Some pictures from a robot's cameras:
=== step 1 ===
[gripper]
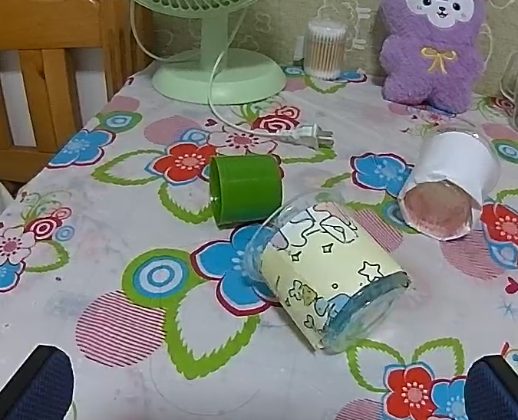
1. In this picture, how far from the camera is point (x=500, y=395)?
8.8 centimeters
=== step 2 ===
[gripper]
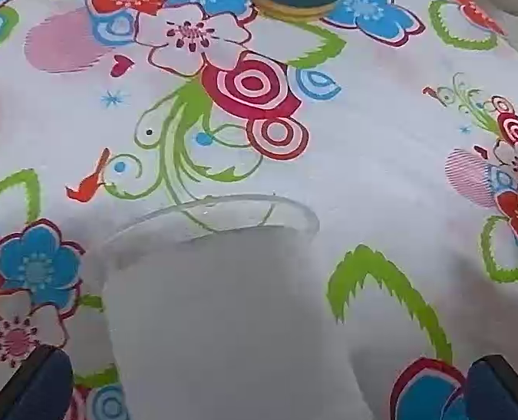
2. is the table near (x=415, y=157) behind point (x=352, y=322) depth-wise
Yep
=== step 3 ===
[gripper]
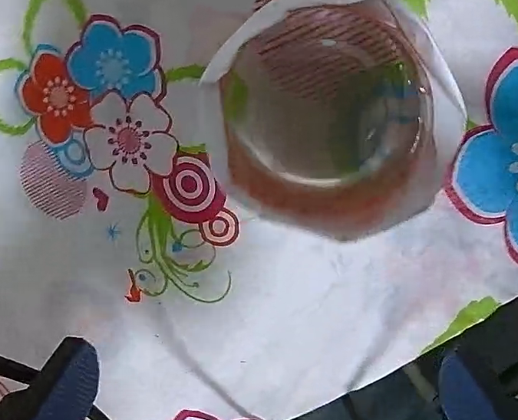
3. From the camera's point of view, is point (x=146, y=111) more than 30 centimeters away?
Nope
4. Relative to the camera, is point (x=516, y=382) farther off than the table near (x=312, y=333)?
Yep
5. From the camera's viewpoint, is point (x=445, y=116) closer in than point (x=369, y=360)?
Yep
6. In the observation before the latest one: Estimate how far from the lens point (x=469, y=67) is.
28.9 centimeters
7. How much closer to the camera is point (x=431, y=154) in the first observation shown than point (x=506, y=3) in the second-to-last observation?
27.2 centimeters
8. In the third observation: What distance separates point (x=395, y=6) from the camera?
9.8 centimeters
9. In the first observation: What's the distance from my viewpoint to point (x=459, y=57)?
53.5 centimeters
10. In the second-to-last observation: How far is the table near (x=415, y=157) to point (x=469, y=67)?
10.8 centimeters
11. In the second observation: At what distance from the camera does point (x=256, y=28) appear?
27.7 centimeters
